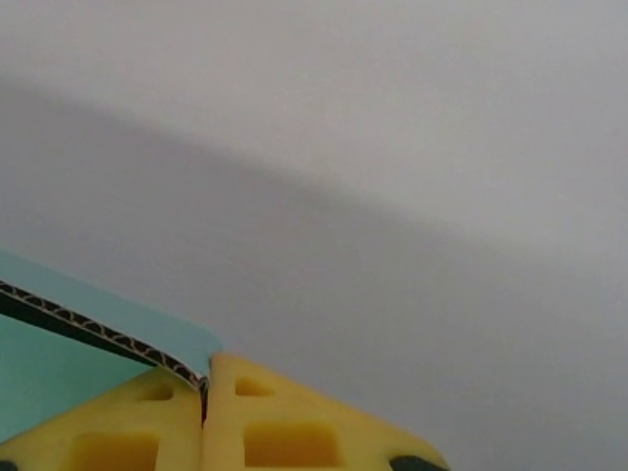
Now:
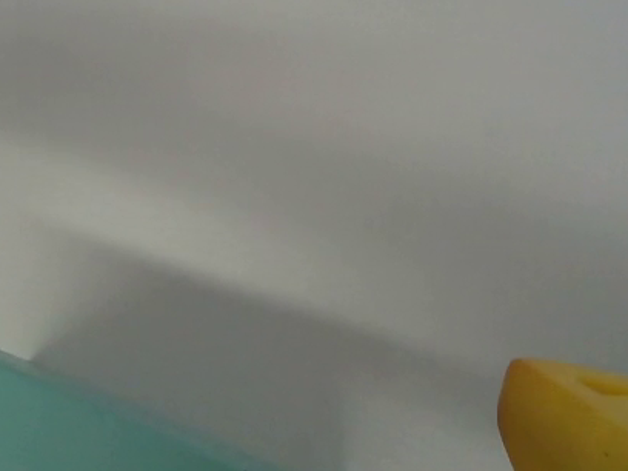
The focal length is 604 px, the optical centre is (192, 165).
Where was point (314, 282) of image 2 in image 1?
[239, 244]
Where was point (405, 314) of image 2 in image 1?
[336, 279]
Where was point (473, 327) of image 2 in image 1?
[402, 291]
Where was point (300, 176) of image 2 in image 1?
[220, 128]
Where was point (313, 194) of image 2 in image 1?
[234, 149]
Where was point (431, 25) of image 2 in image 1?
out of view
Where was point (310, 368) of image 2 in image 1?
[237, 339]
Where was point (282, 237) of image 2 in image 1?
[201, 194]
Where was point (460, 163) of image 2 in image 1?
[384, 127]
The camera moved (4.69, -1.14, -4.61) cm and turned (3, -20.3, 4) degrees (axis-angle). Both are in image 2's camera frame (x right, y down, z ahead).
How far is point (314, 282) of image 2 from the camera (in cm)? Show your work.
Same point in image 1: (239, 244)
Lens distortion: small
Corrected for the turn = (239, 244) rotated by (-3, 20.3, -4) degrees = (479, 274)
Parallax in x = 479 − 314 = 165 px
Pixels from centre = 479 − 192 = 287 px
Depth = (focal length × move right − pixels from centre × move ahead) ÷ parallax = (604 × 4.69 − 287 × (-4.61)) ÷ 165 = (2832.76 − (-1323.07)) ÷ 165 = 4155.83 ÷ 165 = 25.2 cm
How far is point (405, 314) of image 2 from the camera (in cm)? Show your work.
Same point in image 1: (336, 279)
Lens distortion: small
Corrected for the turn = (336, 279) rotated by (-3, 20.3, -4) degrees = (610, 315)
Parallax in x = 610 − 405 = 205 px
Pixels from centre = 610 − 192 = 418 px
Depth = (focal length × move right − pixels from centre × move ahead) ÷ parallax = (604 × 4.69 − 418 × (-4.61)) ÷ 205 = (2832.76 − (-1926.98)) ÷ 205 = 4759.74 ÷ 205 = 23.2 cm
